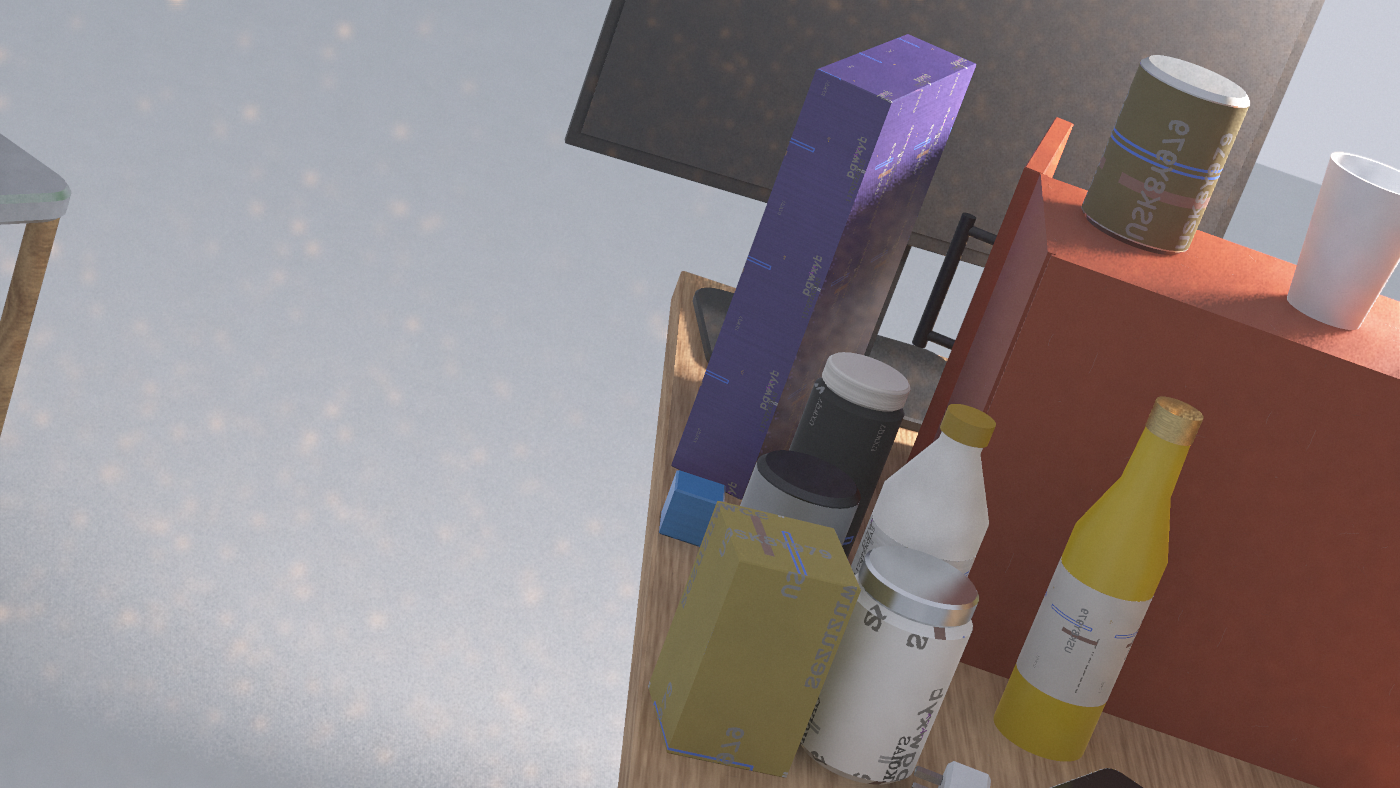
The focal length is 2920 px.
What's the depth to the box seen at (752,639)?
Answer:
Approximately 1.61 m
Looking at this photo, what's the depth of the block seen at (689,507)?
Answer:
Approximately 1.89 m
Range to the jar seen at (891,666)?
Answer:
Approximately 1.65 m
